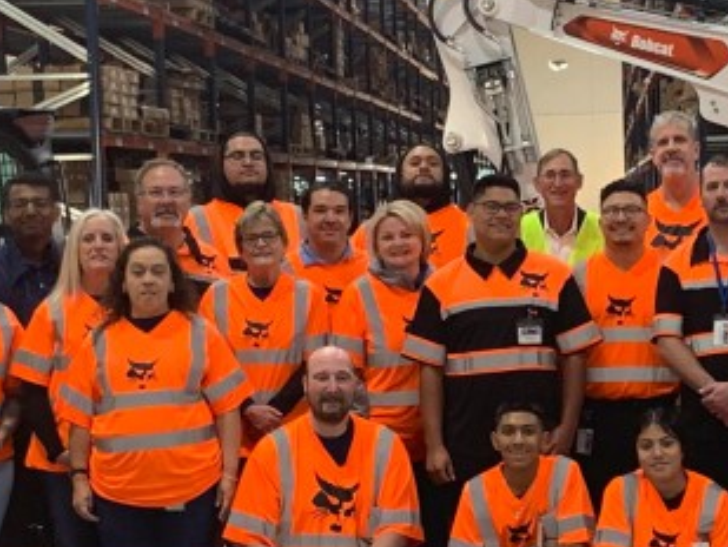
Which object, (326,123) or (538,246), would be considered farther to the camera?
(326,123)

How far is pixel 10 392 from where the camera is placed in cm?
703

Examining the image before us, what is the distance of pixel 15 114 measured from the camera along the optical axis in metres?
9.72

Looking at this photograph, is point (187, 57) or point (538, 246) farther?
point (187, 57)

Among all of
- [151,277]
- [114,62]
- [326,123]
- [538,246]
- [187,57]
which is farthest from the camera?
[326,123]

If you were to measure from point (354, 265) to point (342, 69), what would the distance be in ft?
67.2

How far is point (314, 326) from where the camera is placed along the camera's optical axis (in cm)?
710

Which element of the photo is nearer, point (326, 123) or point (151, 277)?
point (151, 277)

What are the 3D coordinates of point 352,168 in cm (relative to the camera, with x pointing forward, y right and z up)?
(2775, -15, 153)

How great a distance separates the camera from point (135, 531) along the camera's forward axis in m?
6.68

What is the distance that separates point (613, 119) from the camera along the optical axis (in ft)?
149

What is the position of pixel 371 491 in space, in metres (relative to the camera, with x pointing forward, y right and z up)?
(6.44, 0.03, -0.75)

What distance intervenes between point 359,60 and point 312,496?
2403cm

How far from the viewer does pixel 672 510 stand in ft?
20.7

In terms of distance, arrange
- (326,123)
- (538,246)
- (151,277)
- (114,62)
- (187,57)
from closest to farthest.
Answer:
(151,277), (538,246), (114,62), (187,57), (326,123)

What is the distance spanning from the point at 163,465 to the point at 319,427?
58 cm

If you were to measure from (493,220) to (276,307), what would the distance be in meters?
0.95

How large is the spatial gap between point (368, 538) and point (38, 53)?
11112mm

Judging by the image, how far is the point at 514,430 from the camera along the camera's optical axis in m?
6.29

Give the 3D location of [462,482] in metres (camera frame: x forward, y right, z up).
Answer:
(6.92, 0.37, -0.77)

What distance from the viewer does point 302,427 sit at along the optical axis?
6474 millimetres

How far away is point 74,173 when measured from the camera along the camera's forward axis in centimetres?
1561

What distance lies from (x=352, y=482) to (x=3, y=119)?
13.1ft
